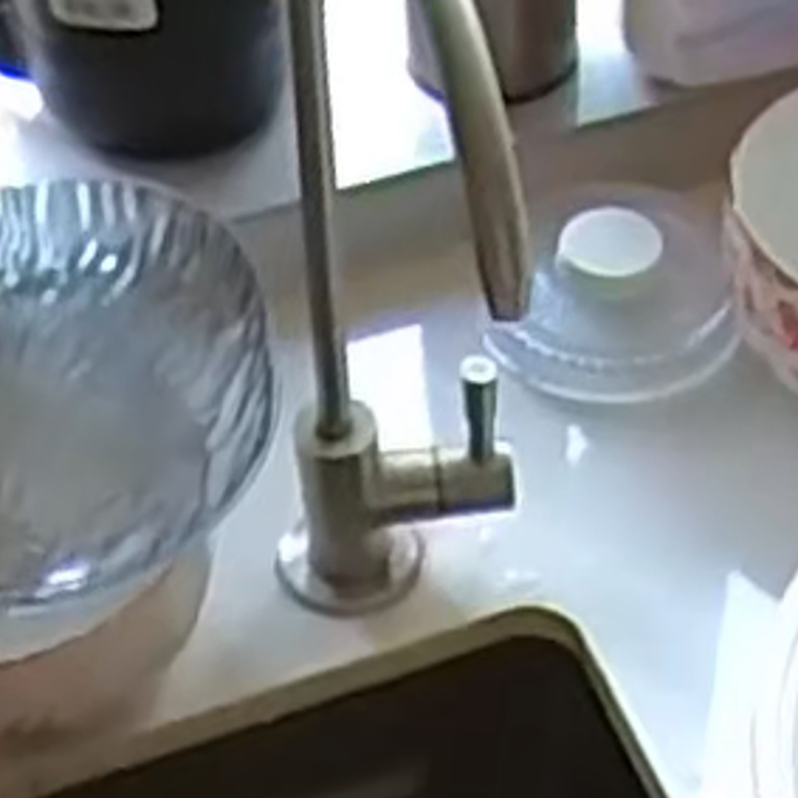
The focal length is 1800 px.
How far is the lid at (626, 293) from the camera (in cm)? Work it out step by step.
Endpoints: (482, 335), (739, 335)
Physical span: about 8.7 cm
Span in pixels = 739 - 482 = 257 px
Depth = focal length * physical span / span in pixels = 1800 * 8.7 / 257 = 60.9 cm
